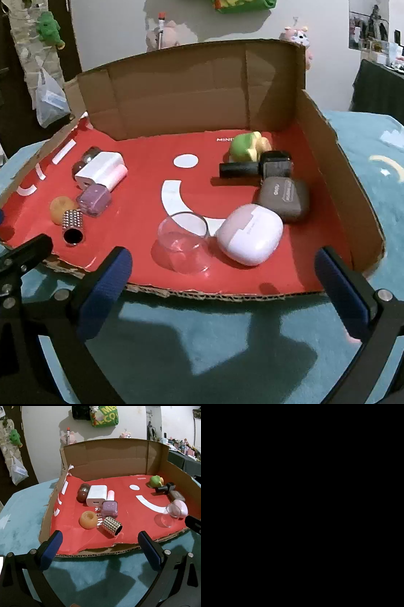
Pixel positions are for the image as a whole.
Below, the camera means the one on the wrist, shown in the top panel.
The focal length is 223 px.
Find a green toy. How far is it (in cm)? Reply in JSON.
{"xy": [247, 147], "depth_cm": 25.1}
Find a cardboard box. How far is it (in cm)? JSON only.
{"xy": [185, 84], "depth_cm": 29.6}
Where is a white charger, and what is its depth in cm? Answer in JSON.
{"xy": [99, 168], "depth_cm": 25.0}
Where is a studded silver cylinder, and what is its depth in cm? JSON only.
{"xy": [72, 226], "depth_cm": 18.3}
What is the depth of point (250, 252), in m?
0.15
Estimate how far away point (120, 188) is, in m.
0.25
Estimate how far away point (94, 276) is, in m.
0.07
